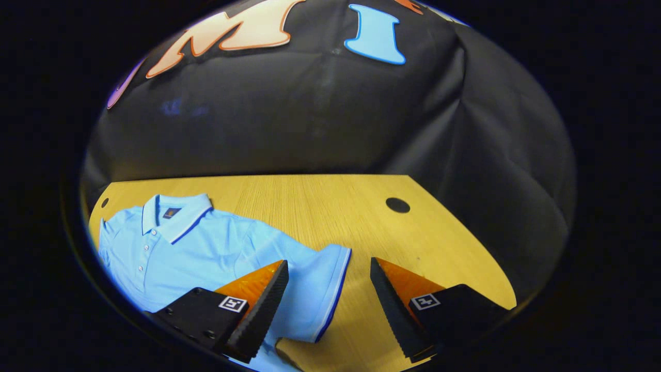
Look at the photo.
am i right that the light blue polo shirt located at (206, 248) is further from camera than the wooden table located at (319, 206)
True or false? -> False.
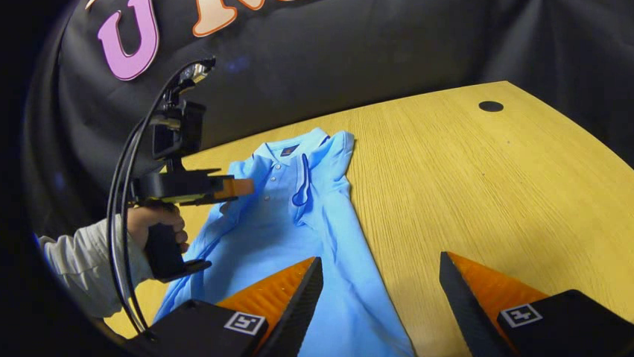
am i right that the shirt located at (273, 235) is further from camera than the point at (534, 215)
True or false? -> True.
